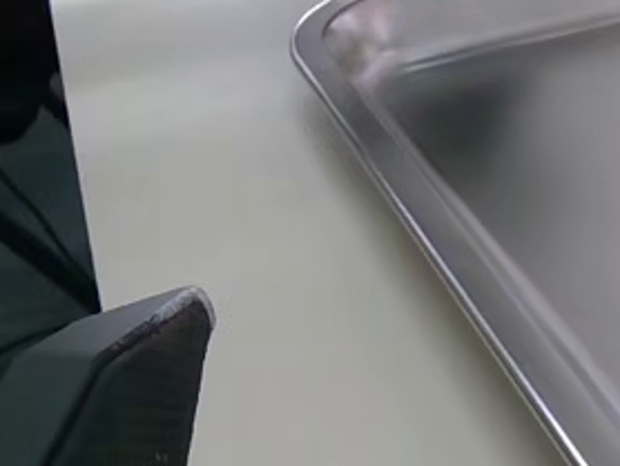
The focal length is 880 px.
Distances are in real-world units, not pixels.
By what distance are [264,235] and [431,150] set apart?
62mm

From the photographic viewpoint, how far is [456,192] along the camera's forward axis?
256 mm

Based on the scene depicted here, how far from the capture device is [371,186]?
270mm

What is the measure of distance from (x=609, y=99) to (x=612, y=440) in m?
0.170

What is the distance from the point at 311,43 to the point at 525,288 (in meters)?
0.120

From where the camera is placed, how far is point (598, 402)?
0.537 ft

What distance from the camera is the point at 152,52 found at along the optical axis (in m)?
0.362

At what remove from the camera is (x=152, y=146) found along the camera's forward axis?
1.002 ft

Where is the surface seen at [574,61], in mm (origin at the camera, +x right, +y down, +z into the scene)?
(99, -64, 316)

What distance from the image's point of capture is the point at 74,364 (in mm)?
77

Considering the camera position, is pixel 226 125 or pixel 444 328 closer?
pixel 444 328

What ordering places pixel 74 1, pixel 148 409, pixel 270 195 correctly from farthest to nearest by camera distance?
pixel 74 1
pixel 270 195
pixel 148 409

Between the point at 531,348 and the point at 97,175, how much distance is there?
0.554 feet

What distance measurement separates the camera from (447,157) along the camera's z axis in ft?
0.899

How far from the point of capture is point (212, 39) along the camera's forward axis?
1.198 ft

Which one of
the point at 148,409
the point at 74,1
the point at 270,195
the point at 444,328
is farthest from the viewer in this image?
the point at 74,1

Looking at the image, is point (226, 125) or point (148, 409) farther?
point (226, 125)

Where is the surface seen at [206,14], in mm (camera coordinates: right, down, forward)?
(-42, -93, 386)

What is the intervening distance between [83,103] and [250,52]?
0.066 m

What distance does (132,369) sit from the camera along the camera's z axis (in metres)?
0.080

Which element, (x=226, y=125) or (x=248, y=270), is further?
(x=226, y=125)

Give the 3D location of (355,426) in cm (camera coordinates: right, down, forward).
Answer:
(1.1, 4.4, 19.5)

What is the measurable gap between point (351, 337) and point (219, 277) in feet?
0.151
